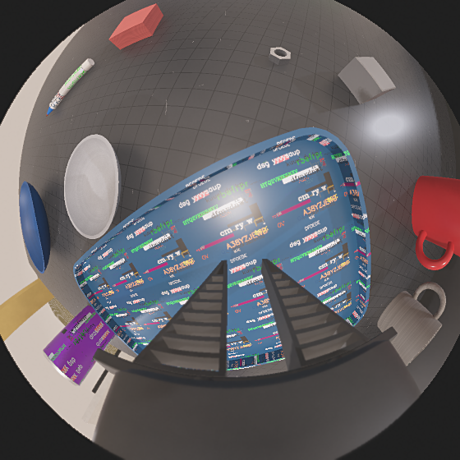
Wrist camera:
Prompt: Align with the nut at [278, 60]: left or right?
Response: The answer is right.

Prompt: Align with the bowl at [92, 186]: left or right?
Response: The answer is left.

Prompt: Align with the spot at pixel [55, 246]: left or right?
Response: The answer is left.

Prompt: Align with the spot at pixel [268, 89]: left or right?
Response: The answer is right.

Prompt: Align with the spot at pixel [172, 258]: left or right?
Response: The answer is left.

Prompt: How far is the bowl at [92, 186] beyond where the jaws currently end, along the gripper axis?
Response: I'd say 0.016 metres.

